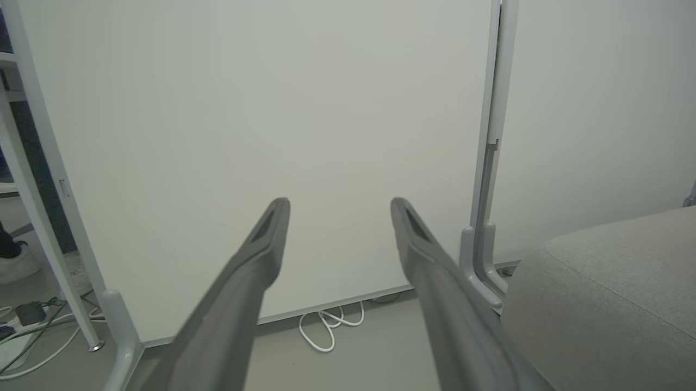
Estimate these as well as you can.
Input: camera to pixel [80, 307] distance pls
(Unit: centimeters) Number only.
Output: 68.6
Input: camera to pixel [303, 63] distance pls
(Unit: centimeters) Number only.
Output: 55.8
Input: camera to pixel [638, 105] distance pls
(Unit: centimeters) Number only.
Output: 82.4
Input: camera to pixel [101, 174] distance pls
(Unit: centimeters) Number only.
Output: 51.7
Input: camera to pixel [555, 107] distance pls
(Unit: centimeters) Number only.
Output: 75.1
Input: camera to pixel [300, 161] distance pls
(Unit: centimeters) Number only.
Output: 61.4
